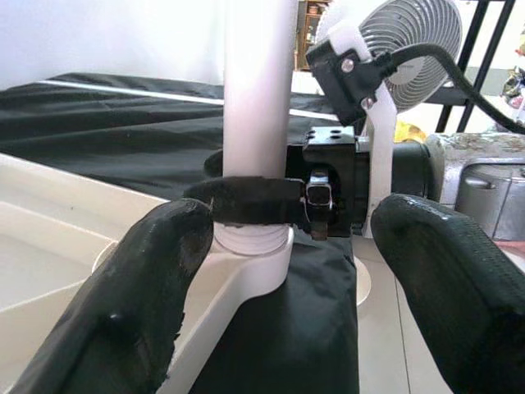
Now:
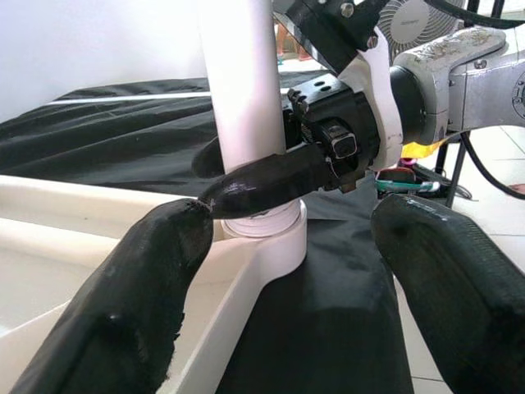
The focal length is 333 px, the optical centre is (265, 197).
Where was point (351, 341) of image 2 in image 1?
[312, 364]
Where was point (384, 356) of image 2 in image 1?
[340, 382]
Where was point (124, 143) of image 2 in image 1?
[114, 136]
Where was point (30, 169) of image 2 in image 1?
[13, 147]
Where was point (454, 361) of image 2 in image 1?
on the gripper
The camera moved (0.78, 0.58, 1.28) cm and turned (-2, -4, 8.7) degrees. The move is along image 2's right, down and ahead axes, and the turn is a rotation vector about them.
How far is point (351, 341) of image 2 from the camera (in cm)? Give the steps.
Same point in image 1: (312, 364)
Lens distortion: small
With the camera's turn undone = (312, 364) rotated by (2, 4, -8.7) degrees = (359, 341)
Shift in x = 359 − 351 = 8 px, too small to triangulate
Depth ≈ 17.9 cm
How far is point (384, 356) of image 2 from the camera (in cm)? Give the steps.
Same point in image 1: (340, 382)
Lens distortion: small
With the camera's turn undone = (340, 382) rotated by (2, 4, -8.7) degrees = (390, 356)
Shift in x = 390 − 384 = 6 px, too small to triangulate
Depth ≈ 16.9 cm
